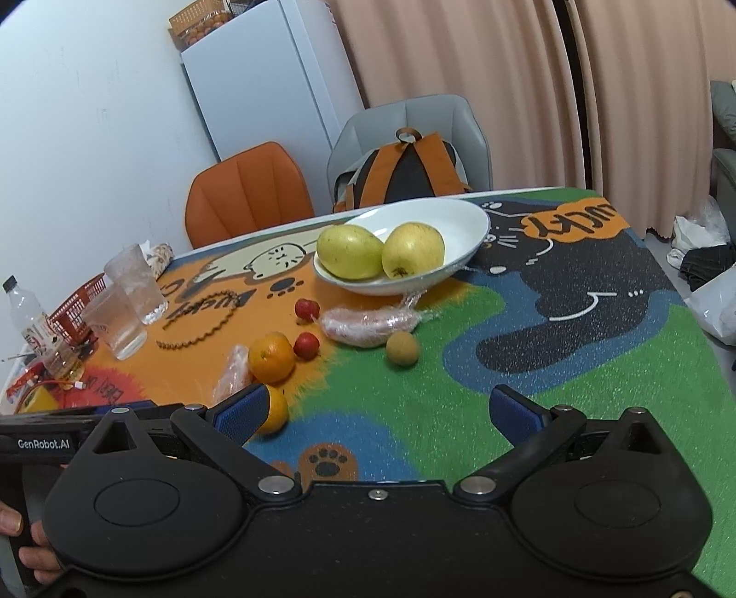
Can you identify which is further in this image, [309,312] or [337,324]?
[309,312]

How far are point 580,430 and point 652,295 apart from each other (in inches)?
10.57

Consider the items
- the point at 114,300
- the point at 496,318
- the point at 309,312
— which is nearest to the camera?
the point at 496,318

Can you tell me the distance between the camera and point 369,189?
0.825 metres

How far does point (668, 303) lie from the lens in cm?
23.0

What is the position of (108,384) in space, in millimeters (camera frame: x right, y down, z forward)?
(-401, 122, 383)

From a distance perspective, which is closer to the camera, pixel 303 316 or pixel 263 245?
pixel 303 316

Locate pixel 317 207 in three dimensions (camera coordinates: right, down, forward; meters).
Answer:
(-0.229, -0.362, 1.250)

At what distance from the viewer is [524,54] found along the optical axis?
111.2cm

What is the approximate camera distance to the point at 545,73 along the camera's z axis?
1.106 metres

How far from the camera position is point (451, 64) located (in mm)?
1227

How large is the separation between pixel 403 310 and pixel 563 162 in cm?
150.1

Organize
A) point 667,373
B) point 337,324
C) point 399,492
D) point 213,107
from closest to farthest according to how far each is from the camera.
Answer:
1. point 399,492
2. point 667,373
3. point 337,324
4. point 213,107

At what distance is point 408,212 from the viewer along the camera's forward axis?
0.460m

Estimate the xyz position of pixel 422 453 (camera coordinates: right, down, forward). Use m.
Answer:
(0.029, 0.098, 0.208)

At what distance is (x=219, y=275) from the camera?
0.569 metres

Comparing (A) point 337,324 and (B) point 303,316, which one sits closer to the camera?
(A) point 337,324

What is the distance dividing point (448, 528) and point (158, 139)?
138.4 centimetres

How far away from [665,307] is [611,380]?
0.108 m

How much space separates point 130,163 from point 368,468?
1.201m

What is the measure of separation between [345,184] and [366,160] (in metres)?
0.091

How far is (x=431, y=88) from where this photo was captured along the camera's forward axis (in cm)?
133.4

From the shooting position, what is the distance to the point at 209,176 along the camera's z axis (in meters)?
1.139
